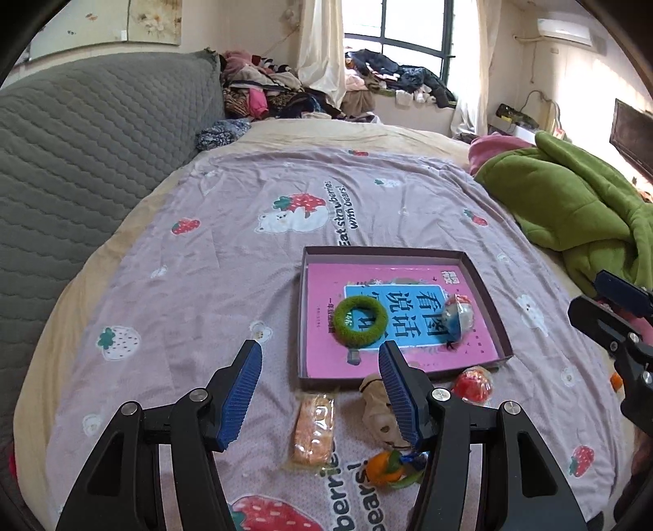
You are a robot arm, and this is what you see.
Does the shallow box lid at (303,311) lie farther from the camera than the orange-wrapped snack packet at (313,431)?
yes
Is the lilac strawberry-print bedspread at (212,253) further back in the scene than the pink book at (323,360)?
yes
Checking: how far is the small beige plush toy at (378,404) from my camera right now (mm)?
about 221mm
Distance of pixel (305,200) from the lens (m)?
about 0.56m
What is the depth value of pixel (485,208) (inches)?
about 23in
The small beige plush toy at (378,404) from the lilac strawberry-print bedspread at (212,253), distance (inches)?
about 15in
